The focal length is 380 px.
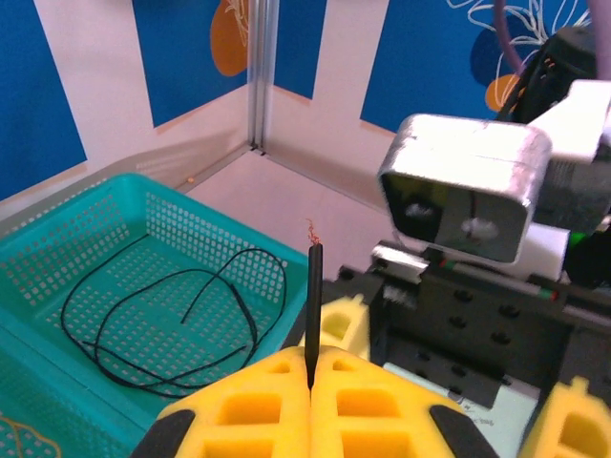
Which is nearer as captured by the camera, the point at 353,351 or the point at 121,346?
the point at 353,351

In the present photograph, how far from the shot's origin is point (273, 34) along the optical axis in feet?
2.408

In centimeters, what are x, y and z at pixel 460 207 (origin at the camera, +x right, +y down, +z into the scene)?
(4.3, -0.6, 10.3)

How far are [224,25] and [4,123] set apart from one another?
0.388m

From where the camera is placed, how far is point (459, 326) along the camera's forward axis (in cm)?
14.7

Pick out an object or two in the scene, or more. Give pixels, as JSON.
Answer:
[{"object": "black cable", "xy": [256, 324]}, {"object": "dark cable", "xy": [314, 286]}]

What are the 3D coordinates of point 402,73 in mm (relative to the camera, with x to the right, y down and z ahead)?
(168, -270, 654)

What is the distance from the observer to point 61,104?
478 mm

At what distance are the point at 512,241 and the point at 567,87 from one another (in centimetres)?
8.9

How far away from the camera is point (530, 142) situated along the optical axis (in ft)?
0.306

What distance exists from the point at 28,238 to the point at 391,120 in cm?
60.7

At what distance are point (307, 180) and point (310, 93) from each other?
0.581 ft

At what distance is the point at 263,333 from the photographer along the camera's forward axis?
0.522 m

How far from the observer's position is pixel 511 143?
0.095 meters

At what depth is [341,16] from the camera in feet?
2.141

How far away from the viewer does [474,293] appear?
0.135m

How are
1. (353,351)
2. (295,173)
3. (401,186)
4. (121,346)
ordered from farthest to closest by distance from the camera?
(295,173) > (121,346) > (353,351) > (401,186)

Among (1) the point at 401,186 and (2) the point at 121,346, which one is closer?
(1) the point at 401,186
